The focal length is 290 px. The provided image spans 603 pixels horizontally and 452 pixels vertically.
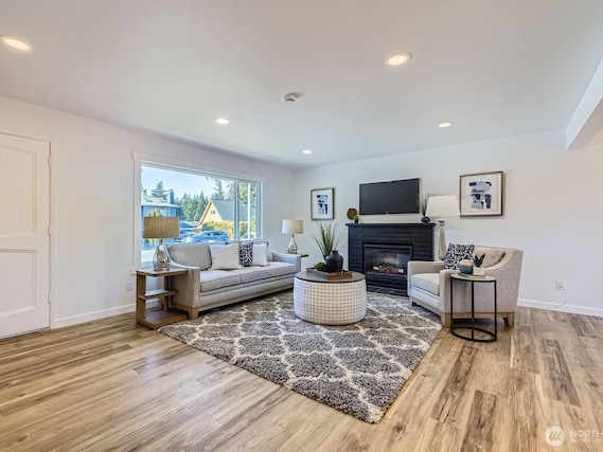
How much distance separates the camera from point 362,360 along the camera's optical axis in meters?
2.35

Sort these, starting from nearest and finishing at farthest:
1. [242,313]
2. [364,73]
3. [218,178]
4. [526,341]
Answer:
1. [364,73]
2. [526,341]
3. [242,313]
4. [218,178]

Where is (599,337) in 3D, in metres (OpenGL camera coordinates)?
(2.91, -1.09, -2.84)

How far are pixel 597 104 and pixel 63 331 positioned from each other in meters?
5.23

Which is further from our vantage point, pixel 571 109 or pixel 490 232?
pixel 490 232

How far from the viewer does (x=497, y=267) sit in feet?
10.1

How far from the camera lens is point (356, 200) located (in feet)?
17.9

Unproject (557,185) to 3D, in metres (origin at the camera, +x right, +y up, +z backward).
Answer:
(3.26, 0.51, -3.71)

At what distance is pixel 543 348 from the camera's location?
2.59 meters

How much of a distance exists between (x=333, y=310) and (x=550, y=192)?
3226mm

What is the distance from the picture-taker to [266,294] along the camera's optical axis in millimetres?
4488

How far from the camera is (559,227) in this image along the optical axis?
12.2 feet

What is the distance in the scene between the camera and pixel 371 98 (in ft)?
9.15

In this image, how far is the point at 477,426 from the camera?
161cm

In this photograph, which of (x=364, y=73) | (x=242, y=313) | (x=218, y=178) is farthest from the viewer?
(x=218, y=178)

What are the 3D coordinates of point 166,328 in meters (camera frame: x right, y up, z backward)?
(-1.41, -1.08, -3.11)

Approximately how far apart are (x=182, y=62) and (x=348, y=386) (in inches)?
102

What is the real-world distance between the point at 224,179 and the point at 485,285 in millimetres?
4127

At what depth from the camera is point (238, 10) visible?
1.65 m

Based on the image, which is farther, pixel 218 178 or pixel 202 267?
pixel 218 178

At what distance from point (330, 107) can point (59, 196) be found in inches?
119

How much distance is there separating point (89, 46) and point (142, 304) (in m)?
2.51

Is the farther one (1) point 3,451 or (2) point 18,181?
(2) point 18,181
